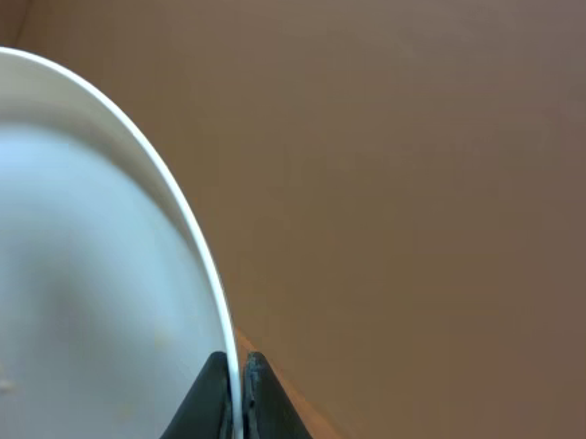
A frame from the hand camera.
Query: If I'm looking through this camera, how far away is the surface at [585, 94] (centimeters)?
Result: Maybe 34.2 centimeters.
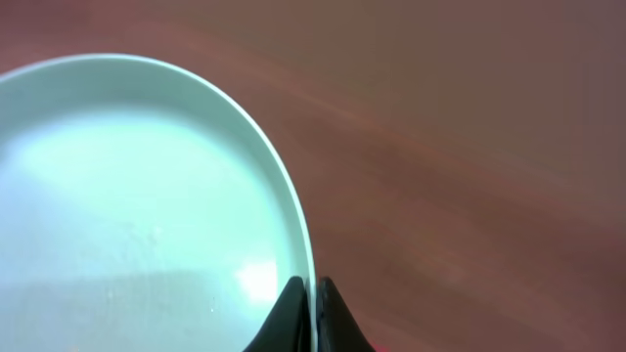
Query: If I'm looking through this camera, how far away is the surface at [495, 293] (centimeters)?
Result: Maybe 26.7 centimeters.
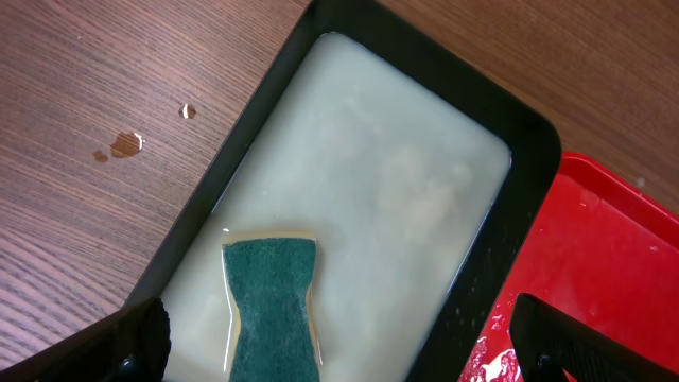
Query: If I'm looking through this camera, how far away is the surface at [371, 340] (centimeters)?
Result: Maybe 23.4 centimeters.
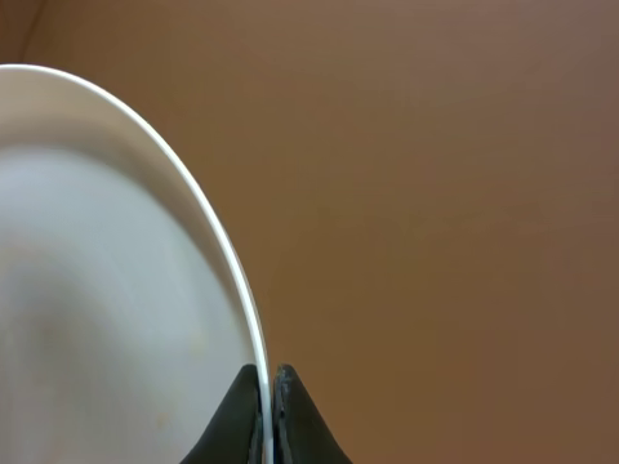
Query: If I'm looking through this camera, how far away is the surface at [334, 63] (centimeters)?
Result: Maybe 40.5 centimeters.
